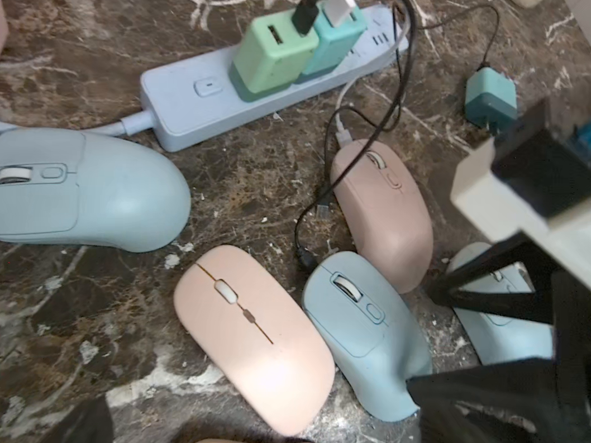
Horizontal direction for moving the power strip to the large blue mouse? (left/right)
left

Should the gripper move down or up in the image to line up with the large blue mouse?
up

To bring the large blue mouse over to the power strip, does the robot need to move it down or up in the image?
up

